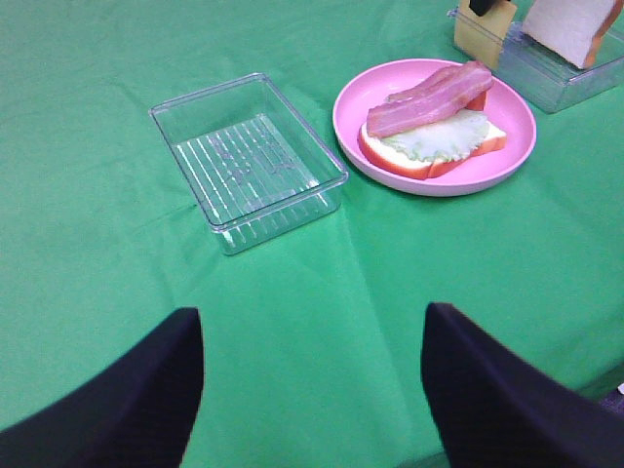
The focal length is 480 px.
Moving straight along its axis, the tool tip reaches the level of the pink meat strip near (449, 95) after 0.41 m.
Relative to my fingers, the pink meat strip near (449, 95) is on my right.
